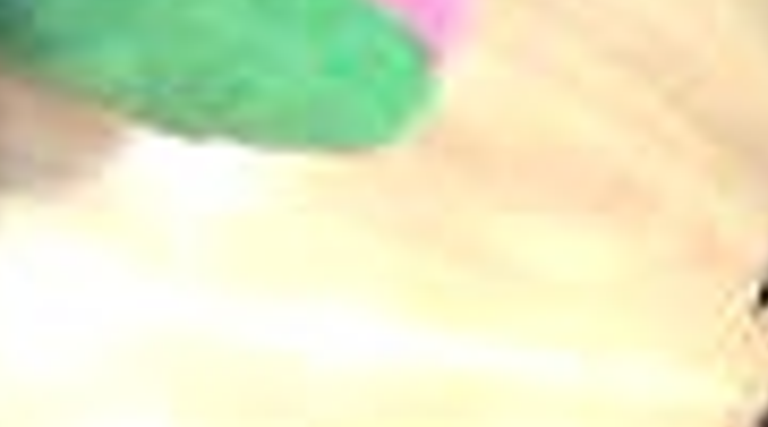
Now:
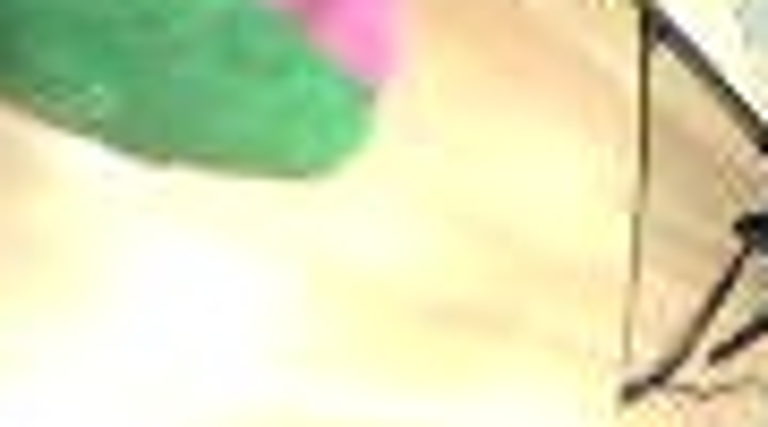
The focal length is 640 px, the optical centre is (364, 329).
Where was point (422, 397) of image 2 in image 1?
[511, 331]
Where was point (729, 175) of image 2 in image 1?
out of view
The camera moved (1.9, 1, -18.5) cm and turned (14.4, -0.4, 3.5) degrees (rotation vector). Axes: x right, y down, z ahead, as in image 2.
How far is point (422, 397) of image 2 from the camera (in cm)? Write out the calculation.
Same point in image 1: (511, 331)
Lens distortion: small
With the camera's turn undone = (511, 331) rotated by (-14.4, 0.4, -3.5) degrees = (525, 486)
Disparity in x = 525 - 422 = 103 px
Pixels from centre = 525 - 364 = 161 px
Depth = (focal length * move right - pixels from centre * move ahead) / disparity = (640 * 1.9 - 161 * (-18.5)) / 103 = (1216 - (-2978.5)) / 103 = 4194.5 / 103 = 40.7 cm
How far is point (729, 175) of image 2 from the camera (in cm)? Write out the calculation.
Same point in image 1: out of view, so can't triangulate
Depth by eye: about 74.4 cm
